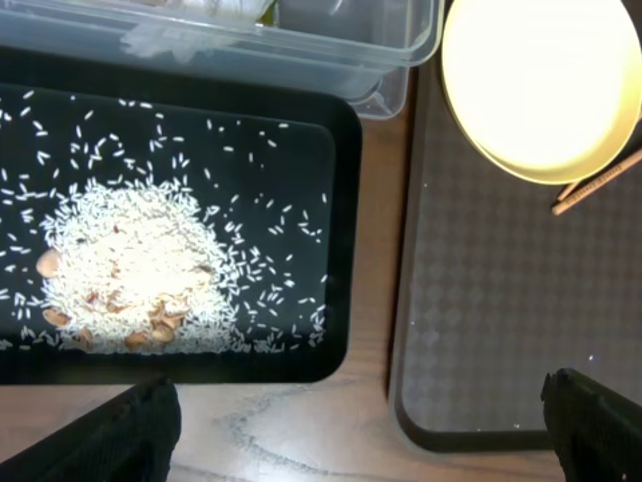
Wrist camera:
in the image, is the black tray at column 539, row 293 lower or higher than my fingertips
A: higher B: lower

A

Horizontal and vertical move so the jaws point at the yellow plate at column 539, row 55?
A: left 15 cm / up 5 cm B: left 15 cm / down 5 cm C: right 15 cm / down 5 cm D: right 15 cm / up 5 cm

D

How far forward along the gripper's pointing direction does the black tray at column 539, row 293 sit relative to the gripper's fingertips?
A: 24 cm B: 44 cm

A

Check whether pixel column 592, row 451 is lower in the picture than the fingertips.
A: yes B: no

A

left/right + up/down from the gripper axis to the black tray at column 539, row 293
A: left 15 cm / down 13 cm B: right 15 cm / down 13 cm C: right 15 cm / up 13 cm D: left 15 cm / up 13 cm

B

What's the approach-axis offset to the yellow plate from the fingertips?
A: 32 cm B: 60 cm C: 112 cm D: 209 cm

A

